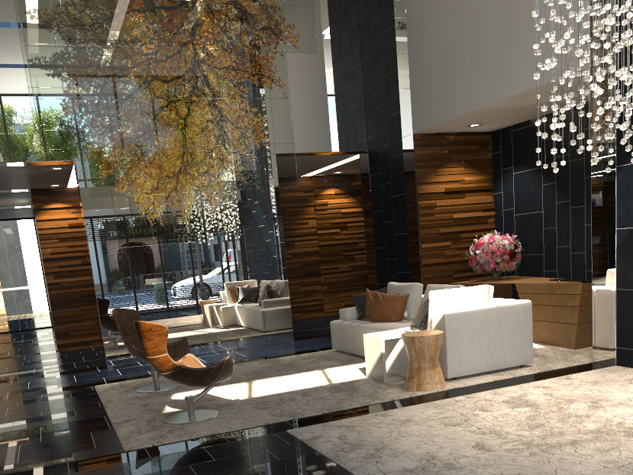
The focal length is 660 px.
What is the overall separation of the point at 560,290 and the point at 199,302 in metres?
4.97

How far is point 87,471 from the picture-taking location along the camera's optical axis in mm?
4347

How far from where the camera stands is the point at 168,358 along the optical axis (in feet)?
17.6

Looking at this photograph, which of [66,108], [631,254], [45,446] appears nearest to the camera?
[45,446]

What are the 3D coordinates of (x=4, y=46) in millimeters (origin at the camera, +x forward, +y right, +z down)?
(8931, -3883, -2307)

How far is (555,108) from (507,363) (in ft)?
8.66

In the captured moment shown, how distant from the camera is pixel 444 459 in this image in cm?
392

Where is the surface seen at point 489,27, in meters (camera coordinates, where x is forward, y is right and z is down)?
(7.96, 1.91, -2.26)

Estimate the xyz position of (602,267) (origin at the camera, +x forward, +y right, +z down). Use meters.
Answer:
(6.42, 2.76, 0.29)

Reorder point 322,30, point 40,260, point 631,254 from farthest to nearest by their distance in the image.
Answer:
point 40,260 > point 322,30 > point 631,254

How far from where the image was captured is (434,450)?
4.11 metres

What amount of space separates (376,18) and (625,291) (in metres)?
5.82

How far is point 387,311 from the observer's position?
26.2 feet

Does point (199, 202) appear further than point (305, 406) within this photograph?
Yes

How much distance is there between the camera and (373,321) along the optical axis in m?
8.09

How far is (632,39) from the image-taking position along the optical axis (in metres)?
4.85

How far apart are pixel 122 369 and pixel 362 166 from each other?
4.95 m

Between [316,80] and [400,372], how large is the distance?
5452 millimetres

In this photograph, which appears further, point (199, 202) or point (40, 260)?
point (40, 260)

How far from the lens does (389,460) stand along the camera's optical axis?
4004 mm

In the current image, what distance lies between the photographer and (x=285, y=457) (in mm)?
4265

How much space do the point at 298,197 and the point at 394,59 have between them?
4.17m

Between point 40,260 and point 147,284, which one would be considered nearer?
point 147,284
